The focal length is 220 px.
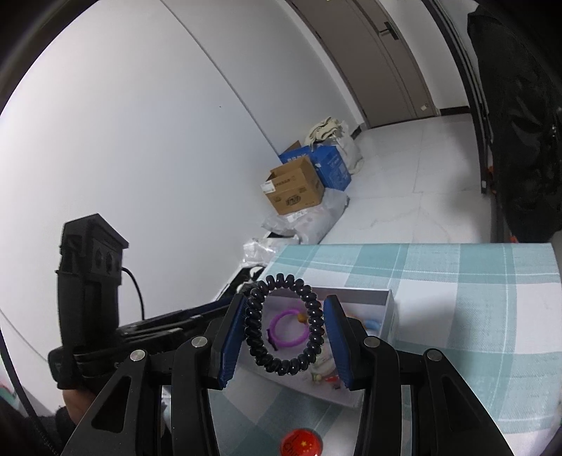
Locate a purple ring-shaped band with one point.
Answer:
[288,328]

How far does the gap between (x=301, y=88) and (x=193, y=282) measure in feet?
5.358

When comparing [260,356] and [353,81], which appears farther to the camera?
[353,81]

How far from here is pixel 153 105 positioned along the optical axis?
2.377 feet

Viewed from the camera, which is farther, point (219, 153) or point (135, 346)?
point (219, 153)

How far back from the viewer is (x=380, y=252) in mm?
271

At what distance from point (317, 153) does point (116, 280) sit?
4.224ft

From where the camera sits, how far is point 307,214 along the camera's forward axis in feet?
3.544

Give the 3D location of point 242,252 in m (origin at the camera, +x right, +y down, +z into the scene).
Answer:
(-0.231, 0.048, 1.140)

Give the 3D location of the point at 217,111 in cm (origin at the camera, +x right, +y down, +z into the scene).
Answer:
(-37.2, -71.4, 97.0)

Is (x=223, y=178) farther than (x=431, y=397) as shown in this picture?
Yes

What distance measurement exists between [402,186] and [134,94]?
1459 mm

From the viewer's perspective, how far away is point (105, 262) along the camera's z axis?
0.123 meters

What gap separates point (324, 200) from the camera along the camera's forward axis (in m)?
1.114

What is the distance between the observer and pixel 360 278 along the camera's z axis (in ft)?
0.850

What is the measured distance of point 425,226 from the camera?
767mm

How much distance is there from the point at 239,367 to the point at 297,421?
0.366 feet

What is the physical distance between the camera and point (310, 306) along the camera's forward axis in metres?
0.122
